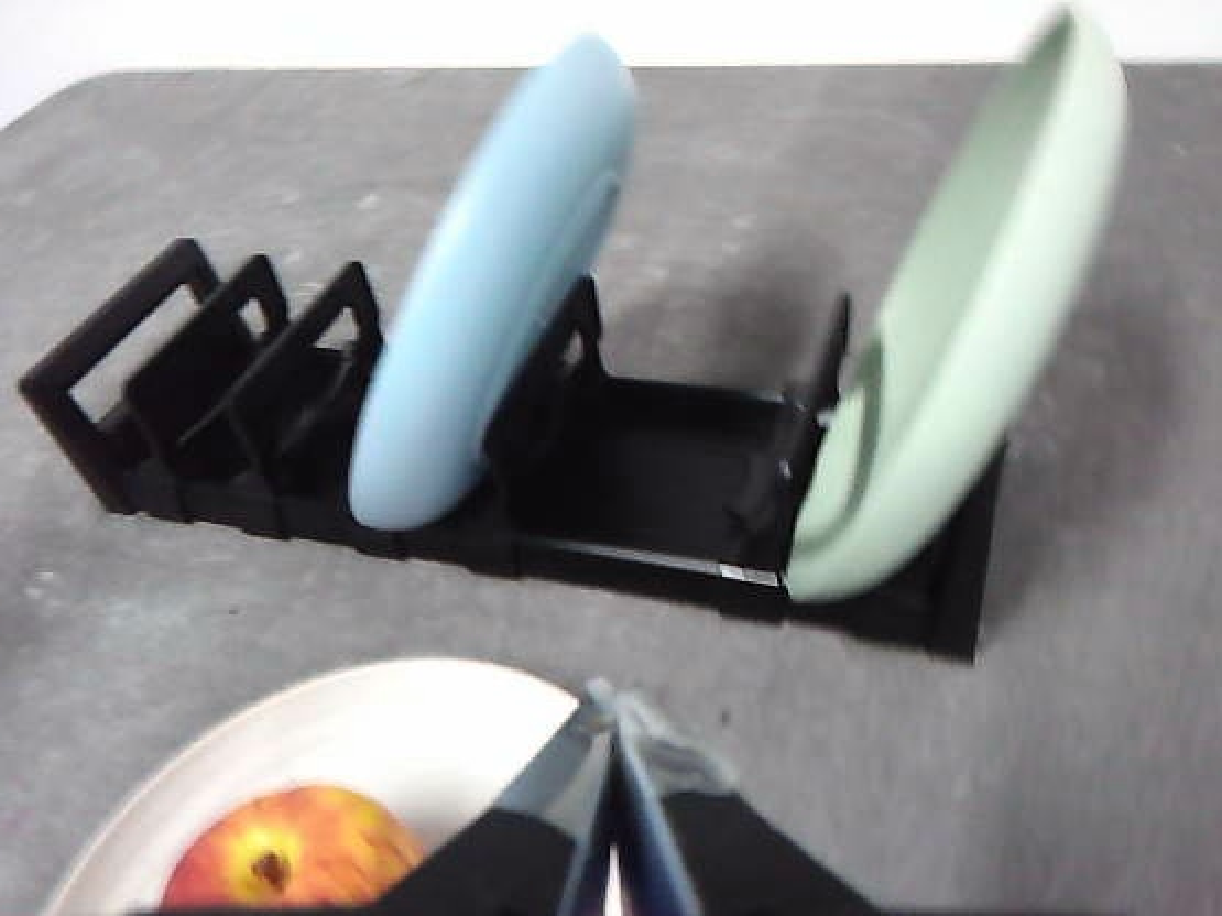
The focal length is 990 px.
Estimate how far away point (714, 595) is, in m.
0.38
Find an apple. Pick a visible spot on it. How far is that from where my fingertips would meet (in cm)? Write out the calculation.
Where the fingertips would meet: at (615, 717), depth ≈ 13.4 cm
Apple: at (291, 853), depth ≈ 26.6 cm
Ahead = object depth - fingertip depth = 26.6 - 13.4 = 13.2 cm
Right of the fingertips ≈ -8.6 cm
Down from the fingertips ≈ 6.1 cm
Distance = √(ahead² + right² + down²) = √(13.2² + (-8.6)² + 6.1²) = 16.9 cm
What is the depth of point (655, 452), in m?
0.44
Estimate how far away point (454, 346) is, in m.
0.29
